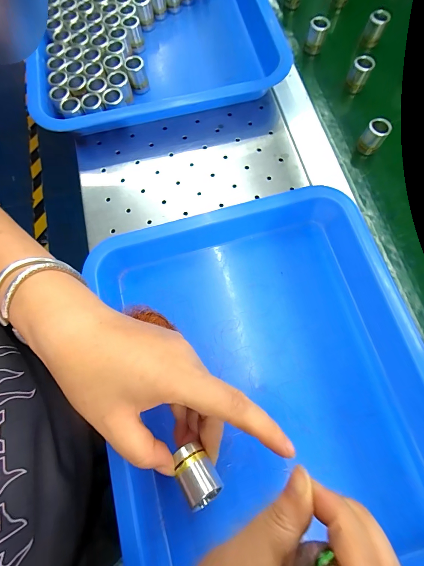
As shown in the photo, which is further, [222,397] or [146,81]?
[146,81]

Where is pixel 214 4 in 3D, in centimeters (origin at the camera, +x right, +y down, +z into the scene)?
(0.4, -41.2, 42.4)

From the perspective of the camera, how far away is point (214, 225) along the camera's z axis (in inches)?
10.74

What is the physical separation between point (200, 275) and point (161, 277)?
3.9 centimetres

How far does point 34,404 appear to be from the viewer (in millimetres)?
202

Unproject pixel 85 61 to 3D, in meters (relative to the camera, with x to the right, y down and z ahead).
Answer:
(-0.146, -0.255, 0.330)

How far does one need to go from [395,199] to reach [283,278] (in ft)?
0.524

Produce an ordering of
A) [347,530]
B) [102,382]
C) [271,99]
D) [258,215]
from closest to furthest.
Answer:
1. [347,530]
2. [102,382]
3. [258,215]
4. [271,99]

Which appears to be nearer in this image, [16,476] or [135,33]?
[16,476]

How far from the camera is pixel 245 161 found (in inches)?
12.82

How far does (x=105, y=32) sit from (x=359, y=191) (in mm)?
354

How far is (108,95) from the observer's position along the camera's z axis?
12.47 inches

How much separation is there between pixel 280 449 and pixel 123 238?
0.211 m

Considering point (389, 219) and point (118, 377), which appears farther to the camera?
point (389, 219)

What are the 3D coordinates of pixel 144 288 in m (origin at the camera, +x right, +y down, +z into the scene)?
(-0.066, 0.006, 0.281)

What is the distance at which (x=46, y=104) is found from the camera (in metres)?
0.316

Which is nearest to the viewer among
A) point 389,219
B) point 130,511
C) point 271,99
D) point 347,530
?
point 347,530

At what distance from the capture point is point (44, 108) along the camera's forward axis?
1.031 ft

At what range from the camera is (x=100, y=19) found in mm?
350

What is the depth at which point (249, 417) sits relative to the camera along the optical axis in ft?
0.505

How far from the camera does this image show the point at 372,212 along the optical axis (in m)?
0.308

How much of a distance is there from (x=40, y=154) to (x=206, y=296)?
1249mm

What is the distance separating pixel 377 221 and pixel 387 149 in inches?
4.16
